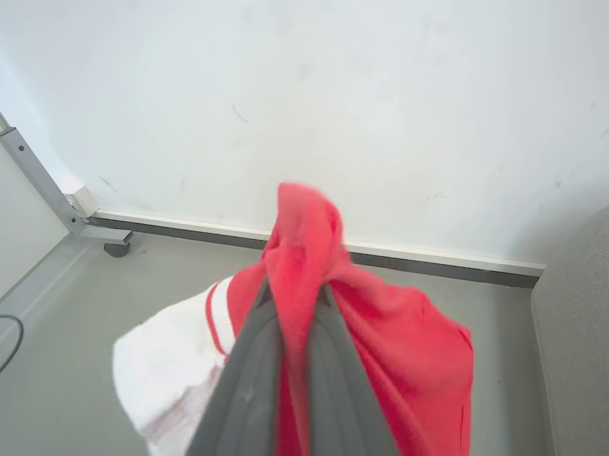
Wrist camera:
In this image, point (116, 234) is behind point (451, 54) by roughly 42.4 cm.
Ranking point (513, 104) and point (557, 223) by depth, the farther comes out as point (557, 223).
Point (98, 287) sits 83.0 cm from the camera.
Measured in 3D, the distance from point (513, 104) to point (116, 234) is 94.7 cm.
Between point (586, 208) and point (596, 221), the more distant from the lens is point (586, 208).
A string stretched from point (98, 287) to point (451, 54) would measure 94.6 cm.
